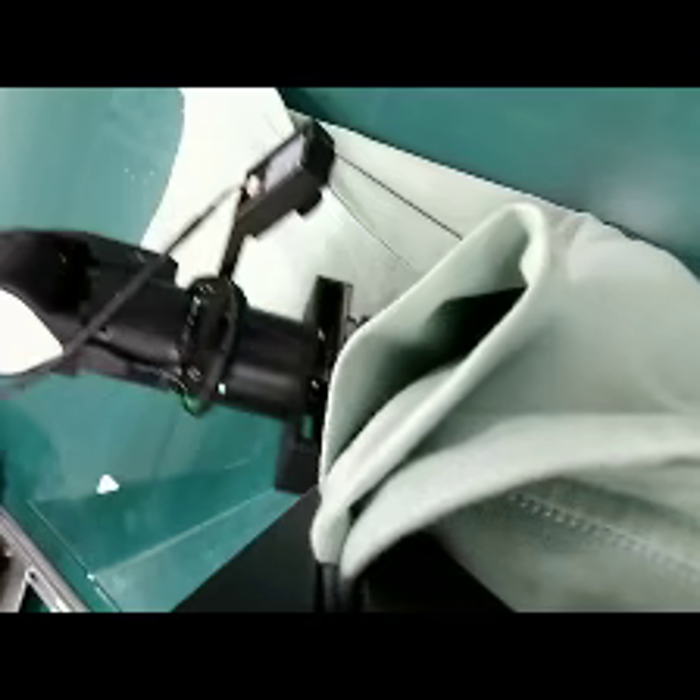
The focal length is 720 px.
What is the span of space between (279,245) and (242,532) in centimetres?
22.9

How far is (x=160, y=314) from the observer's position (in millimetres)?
372

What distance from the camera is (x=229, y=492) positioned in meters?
0.581

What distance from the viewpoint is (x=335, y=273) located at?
489mm

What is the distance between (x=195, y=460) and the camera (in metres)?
0.606

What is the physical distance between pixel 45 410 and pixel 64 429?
3.8cm

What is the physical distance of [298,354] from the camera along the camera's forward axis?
0.370m

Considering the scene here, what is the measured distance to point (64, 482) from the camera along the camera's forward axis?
2.416ft

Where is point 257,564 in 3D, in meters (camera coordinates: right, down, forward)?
(-0.008, 0.030, 0.122)

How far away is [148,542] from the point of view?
0.656m

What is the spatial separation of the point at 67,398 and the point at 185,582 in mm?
229

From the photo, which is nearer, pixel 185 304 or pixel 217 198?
pixel 185 304

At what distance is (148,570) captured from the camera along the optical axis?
2.162 ft

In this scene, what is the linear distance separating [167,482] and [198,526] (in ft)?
0.170

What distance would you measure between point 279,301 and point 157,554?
27.5cm

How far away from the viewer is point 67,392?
2.355ft

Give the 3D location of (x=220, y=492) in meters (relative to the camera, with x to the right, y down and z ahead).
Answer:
(-0.069, 0.085, 0.589)

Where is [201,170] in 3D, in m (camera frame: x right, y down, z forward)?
(-0.081, -0.174, 0.570)

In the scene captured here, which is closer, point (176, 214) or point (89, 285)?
point (89, 285)

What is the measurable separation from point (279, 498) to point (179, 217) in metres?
0.245

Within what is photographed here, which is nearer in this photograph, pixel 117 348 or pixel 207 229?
pixel 117 348
